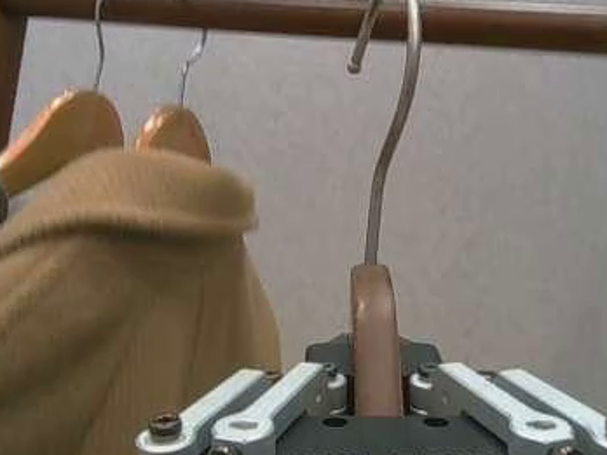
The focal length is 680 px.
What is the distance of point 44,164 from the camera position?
370 millimetres

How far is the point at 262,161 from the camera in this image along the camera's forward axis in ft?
4.011

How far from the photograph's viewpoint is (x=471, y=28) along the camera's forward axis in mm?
354

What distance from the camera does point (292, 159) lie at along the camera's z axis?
3.986 feet

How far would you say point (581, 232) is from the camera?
1.232 m

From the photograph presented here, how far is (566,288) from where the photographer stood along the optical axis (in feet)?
4.039

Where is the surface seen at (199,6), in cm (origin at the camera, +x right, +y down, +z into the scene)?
(-5.9, -12.6, 38.6)

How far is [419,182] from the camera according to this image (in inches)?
48.20

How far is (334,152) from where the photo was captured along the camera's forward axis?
121.7 cm

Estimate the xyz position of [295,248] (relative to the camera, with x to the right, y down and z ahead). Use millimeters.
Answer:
(-13, 36, 1217)

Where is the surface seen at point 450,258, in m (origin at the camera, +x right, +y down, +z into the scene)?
(0.266, 0.056, 1.227)

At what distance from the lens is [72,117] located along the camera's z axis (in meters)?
0.393
